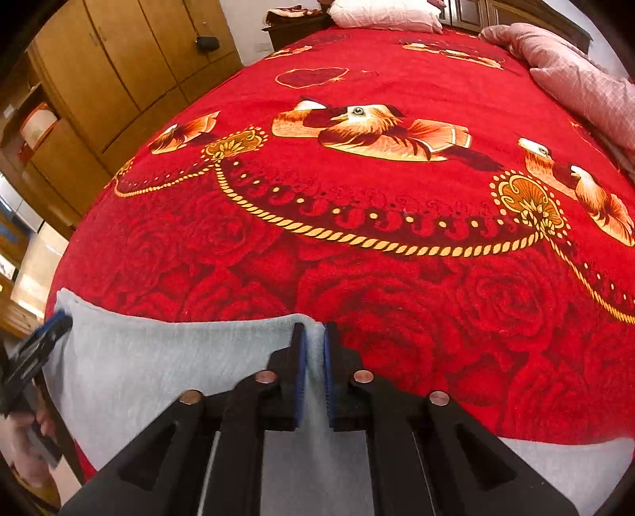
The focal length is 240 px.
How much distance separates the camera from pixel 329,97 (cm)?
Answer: about 25.9 centimetres
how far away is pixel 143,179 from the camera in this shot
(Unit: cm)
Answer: about 25.6 centimetres
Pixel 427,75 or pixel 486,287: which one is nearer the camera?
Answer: pixel 486,287
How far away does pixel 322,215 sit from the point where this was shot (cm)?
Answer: about 15.8 centimetres
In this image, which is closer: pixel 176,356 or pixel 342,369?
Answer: pixel 342,369
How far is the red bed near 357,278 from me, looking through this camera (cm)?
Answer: about 13.2 centimetres
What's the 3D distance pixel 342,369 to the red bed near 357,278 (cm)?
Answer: about 6.0 centimetres
